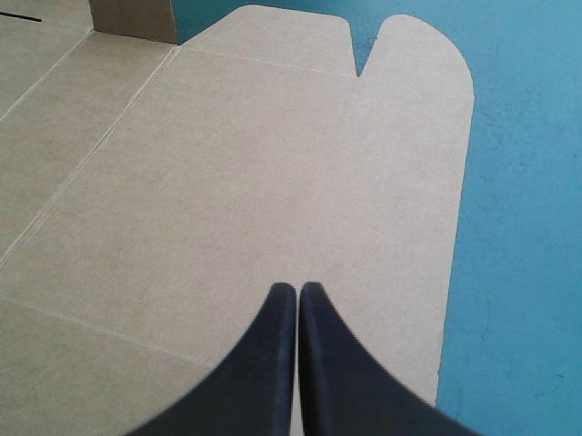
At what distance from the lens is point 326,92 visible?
40.2 cm

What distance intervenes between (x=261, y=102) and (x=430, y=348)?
0.789 feet

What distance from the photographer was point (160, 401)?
0.244 m

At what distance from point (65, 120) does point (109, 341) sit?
0.204 meters

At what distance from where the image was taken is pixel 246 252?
30.0 cm

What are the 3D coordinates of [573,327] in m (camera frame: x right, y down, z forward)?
(0.169, 0.078, 0.270)

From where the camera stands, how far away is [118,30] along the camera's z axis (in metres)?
0.455

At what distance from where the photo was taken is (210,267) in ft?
0.963

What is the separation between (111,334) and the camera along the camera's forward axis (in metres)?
0.266

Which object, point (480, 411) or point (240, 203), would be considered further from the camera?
point (240, 203)

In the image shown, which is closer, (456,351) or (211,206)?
(456,351)

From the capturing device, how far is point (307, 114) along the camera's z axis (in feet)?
1.260

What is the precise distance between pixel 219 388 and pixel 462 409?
8.52 inches

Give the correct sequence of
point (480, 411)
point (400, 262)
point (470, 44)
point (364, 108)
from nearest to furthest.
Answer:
1. point (480, 411)
2. point (400, 262)
3. point (364, 108)
4. point (470, 44)

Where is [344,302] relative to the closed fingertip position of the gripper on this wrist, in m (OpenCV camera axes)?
(0.032, 0.034, 0.156)

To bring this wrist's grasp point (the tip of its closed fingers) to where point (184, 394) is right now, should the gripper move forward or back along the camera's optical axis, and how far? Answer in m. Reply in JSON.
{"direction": "forward", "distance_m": 0.124}

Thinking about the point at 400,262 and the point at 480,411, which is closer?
the point at 480,411

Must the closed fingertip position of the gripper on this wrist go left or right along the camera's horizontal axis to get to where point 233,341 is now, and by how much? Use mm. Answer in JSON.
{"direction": "left", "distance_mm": 35}

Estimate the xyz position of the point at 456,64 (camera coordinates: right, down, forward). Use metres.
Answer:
(0.157, -0.125, 0.426)

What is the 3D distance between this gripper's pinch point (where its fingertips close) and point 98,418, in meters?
0.176

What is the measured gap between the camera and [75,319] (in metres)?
0.272

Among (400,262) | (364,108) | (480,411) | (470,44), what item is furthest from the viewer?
(470,44)

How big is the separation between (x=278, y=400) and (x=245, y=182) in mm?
275

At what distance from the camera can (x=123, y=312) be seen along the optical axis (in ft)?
0.900

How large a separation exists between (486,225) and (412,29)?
0.791ft

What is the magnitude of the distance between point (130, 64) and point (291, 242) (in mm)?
248

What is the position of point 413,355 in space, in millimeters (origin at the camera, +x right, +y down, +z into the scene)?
(71, 91, 260)
